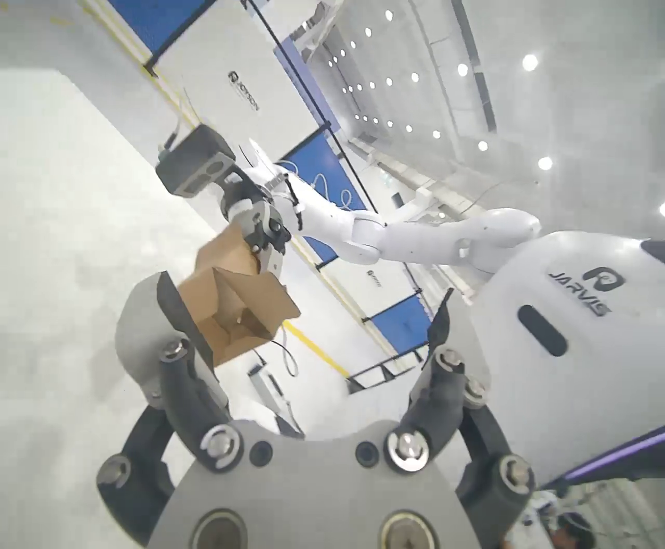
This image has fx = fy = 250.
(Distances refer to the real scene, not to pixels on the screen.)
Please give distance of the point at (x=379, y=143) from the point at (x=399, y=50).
211 cm
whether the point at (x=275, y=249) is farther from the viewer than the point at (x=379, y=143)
no
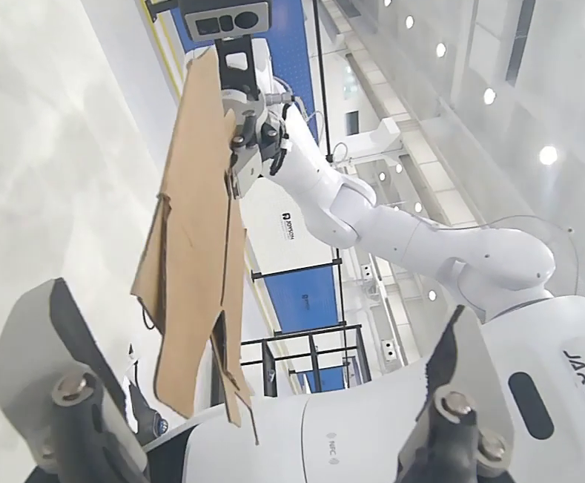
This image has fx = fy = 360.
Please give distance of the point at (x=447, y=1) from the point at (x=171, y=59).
409 cm
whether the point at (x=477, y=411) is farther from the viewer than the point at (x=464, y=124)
no
